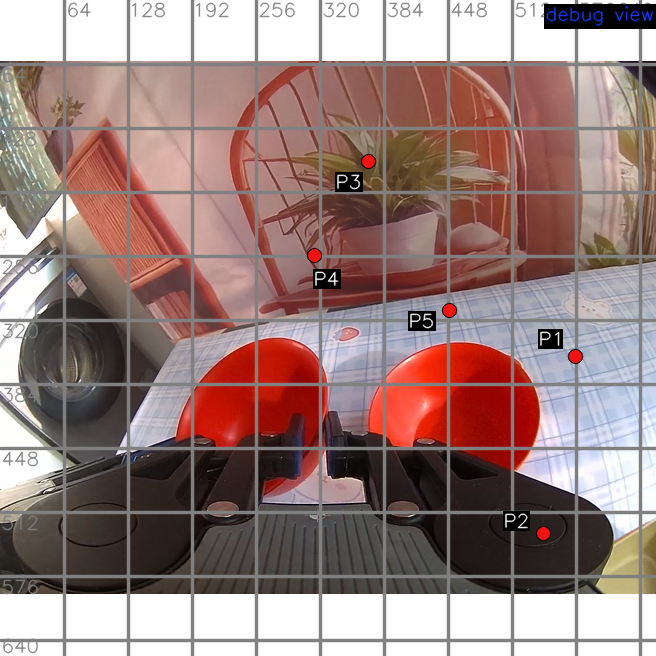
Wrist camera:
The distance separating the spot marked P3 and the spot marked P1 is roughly 13.1in.
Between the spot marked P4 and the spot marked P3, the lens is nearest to the spot marked P3.
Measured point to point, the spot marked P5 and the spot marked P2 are 12.6in apart.
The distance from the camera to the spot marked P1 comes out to 8.4in.
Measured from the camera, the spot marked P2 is 1.5in away.
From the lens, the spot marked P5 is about 12.9in away.
